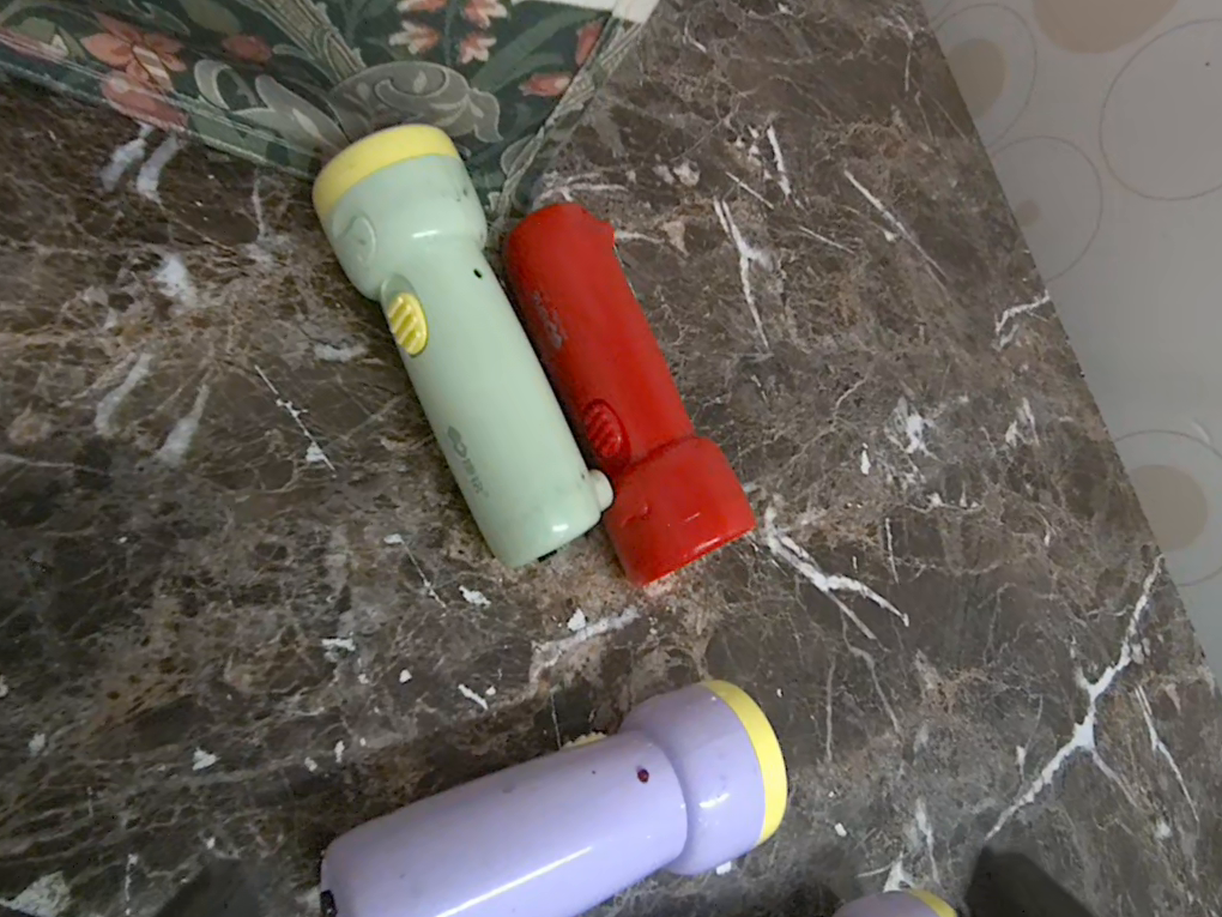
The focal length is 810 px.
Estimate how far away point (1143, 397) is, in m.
0.570
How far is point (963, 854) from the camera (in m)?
0.321
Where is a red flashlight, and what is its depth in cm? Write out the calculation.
Pixel: (681, 505)
Opposite edges: (527, 217), (697, 558)
Span in pixels = √((697 − 527)² + (558 − 217)²) = 381 px
Real span ≈ 11.8 cm
Depth = focal length × real span / span in pixels = 810 × 11.8 / 381 = 25.1 cm
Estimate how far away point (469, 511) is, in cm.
24.9
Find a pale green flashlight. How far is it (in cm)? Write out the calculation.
Pixel: (401, 216)
Opposite edges: (364, 138), (566, 542)
Span in pixels = √((566 − 364)² + (542 − 138)²) = 452 px
Real span ≈ 11.9 cm
Depth = focal length × real span / span in pixels = 810 × 11.9 / 452 = 21.3 cm
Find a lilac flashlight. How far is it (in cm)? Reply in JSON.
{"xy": [449, 880], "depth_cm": 17.9}
